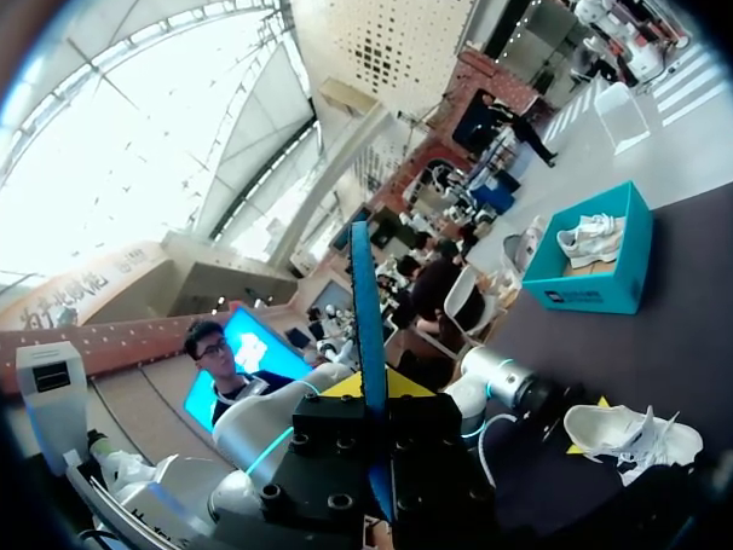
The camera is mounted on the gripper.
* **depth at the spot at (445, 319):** 6.2 feet.
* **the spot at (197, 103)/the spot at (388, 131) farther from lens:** The spot at (388, 131).
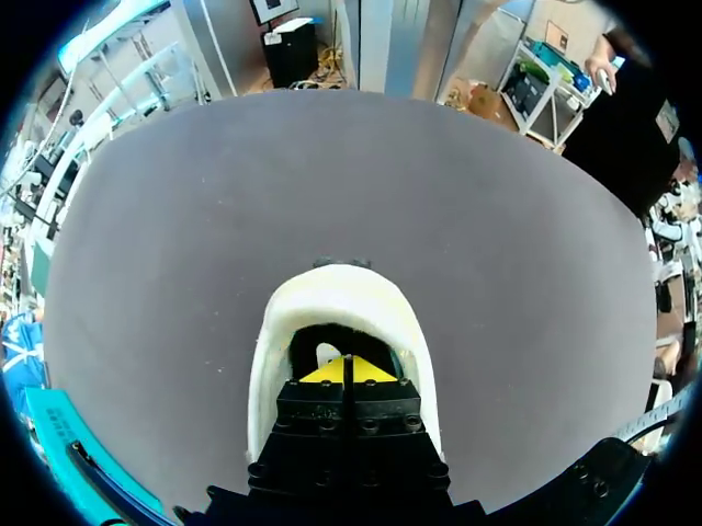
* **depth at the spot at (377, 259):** 0.6 feet.
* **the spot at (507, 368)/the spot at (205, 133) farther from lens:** The spot at (205, 133).
